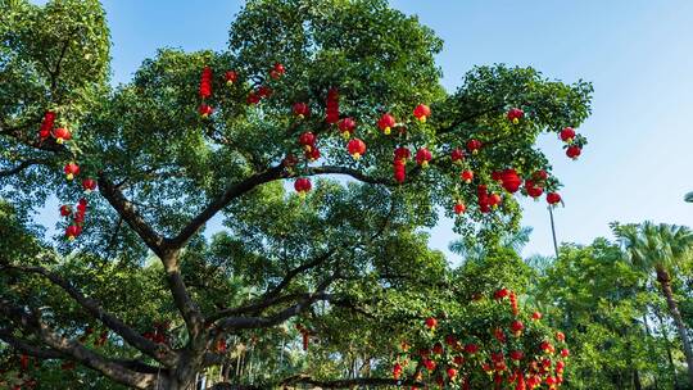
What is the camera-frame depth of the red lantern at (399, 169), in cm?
648.6
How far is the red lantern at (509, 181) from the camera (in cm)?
674.0
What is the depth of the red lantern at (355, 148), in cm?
591.8
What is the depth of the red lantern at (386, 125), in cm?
591.0
